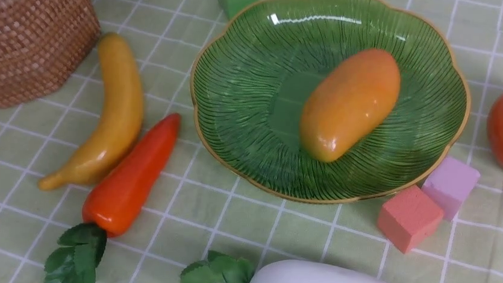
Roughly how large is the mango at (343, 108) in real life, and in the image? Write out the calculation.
True span ≈ 11.4 cm
Opposite edges: (303, 148), (395, 59)
Span in pixels = √((395 - 303)² + (148 - 59)²) = 128 px
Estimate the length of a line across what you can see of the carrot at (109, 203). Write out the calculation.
True span ≈ 4.4 cm
Opposite edges: (90, 192), (136, 218)
Span in pixels = √((136 - 90)² + (218 - 192)²) = 53 px
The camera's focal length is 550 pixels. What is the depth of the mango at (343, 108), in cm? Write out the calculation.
Distance from the camera = focal length × true span / span in pixels = 550 × 11.4 / 128 = 49.0 cm
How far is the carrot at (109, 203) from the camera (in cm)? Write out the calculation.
Distance from the camera = focal length × true span / span in pixels = 550 × 4.4 / 53 = 45.7 cm
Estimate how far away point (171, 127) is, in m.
0.517
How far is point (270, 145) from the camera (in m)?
0.520
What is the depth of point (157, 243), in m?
0.476
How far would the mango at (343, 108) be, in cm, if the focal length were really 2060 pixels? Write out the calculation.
Distance from the camera = focal length × true span / span in pixels = 2060 × 11.4 / 128 = 183.5 cm
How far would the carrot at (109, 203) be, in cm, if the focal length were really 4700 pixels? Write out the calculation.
Distance from the camera = focal length × true span / span in pixels = 4700 × 4.4 / 53 = 390.2 cm
